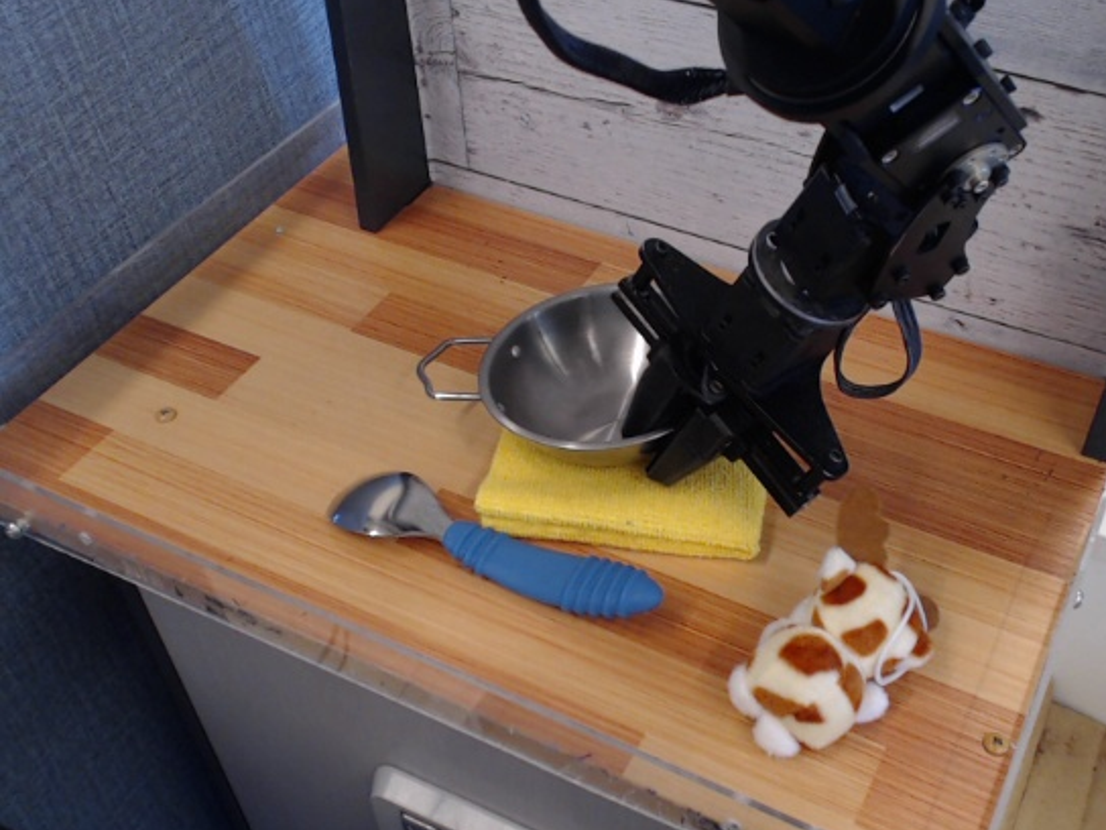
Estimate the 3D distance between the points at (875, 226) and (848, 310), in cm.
3.6
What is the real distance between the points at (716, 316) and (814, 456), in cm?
5.5
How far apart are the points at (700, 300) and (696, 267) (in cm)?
1.4
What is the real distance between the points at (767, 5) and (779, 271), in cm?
14.2
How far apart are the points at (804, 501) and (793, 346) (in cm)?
5.8
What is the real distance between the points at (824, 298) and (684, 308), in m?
0.060
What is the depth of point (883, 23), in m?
0.246
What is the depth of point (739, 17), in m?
0.252
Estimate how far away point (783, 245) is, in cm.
36.9
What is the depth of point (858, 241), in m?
0.343
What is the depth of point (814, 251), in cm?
35.8
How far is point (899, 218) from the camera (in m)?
0.348
